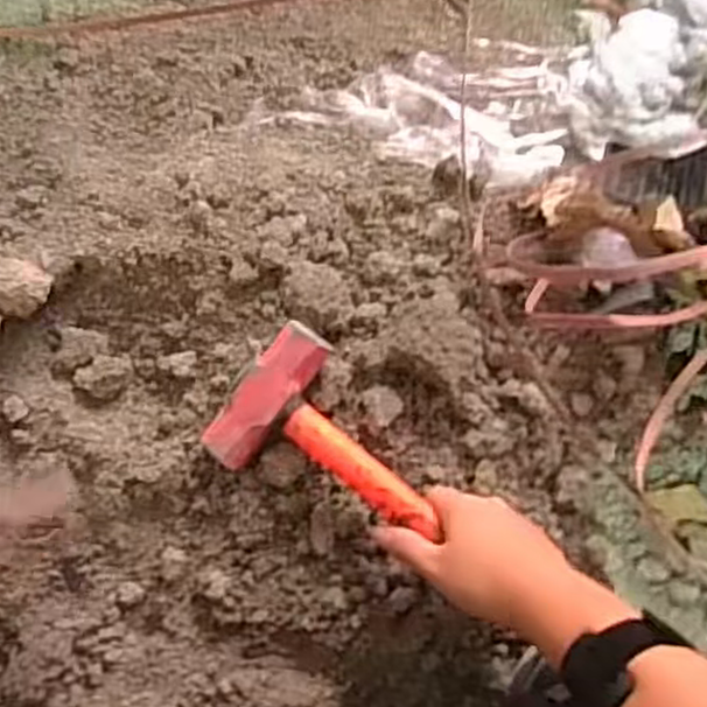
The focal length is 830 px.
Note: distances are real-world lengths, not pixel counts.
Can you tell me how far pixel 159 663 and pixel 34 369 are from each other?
0.227 m

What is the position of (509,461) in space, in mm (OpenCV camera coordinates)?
(110, 75, 645)

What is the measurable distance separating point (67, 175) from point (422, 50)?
1.096 feet

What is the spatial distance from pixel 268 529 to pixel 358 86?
1.232ft

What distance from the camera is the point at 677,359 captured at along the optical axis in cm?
68.3

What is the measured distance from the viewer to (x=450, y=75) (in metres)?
0.721

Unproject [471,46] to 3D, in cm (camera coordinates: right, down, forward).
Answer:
(10.5, -28.1, 74.1)

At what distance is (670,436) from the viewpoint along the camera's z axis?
0.663 meters

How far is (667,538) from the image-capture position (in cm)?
67.0

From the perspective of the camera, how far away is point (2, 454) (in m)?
0.599

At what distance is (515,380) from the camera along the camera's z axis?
651 millimetres

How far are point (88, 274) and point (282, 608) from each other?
0.282 m

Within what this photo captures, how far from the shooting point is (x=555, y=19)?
2.502 ft

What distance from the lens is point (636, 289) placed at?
0.645 meters

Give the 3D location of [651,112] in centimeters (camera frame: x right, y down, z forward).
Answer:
(24.7, -20.6, 71.3)

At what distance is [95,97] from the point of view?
0.654m

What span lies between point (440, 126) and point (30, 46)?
1.170ft
